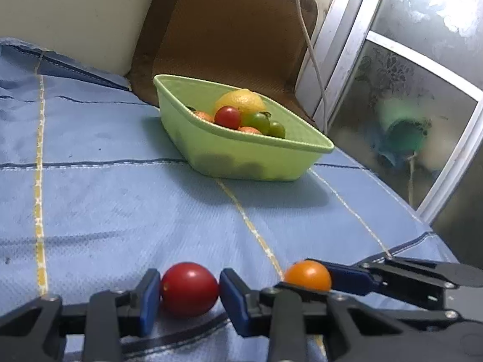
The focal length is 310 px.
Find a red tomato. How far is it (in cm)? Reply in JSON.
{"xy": [190, 289], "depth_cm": 14.0}
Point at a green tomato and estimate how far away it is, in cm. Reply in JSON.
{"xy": [258, 120], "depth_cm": 30.6}
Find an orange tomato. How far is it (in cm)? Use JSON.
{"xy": [309, 274], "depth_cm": 17.7}
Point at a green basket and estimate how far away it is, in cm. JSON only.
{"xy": [216, 150], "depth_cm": 25.9}
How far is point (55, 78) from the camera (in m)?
0.379
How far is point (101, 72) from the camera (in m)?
0.447
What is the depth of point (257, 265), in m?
0.207
